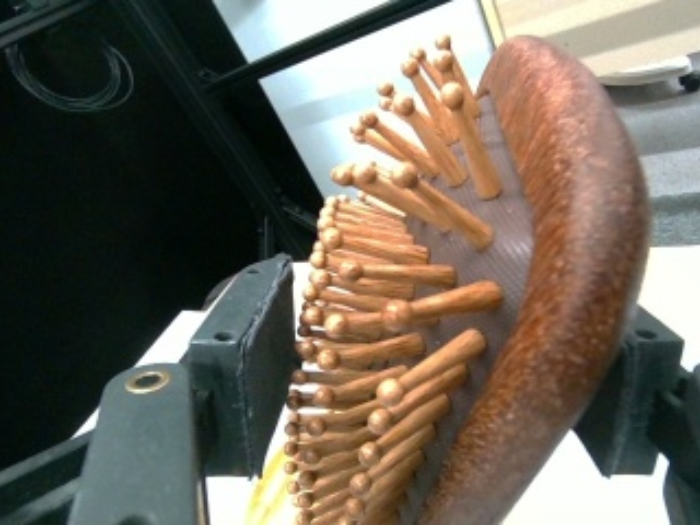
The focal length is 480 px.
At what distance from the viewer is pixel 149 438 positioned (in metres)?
0.064

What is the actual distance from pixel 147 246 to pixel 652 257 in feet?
4.331

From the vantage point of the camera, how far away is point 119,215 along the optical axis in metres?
1.309

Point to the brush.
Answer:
[523, 296]

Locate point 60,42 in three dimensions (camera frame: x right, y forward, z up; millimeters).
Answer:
(-706, 1188, 538)

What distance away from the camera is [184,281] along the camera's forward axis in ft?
4.821

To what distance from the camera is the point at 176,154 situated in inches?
55.33

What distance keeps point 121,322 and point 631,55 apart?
145.6 centimetres

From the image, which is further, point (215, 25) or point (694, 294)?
point (215, 25)

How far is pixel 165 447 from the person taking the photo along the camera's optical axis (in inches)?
2.46

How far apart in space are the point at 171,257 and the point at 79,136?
1.297 feet

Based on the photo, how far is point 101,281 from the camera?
1.288 metres

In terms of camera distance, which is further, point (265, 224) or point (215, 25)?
point (265, 224)

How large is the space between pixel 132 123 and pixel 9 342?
2.043 ft

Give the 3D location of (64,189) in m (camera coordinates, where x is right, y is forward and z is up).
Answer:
(-0.706, 1.209, 0.182)

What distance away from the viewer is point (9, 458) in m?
1.138

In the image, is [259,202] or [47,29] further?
[259,202]

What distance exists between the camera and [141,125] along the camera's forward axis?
4.359 ft
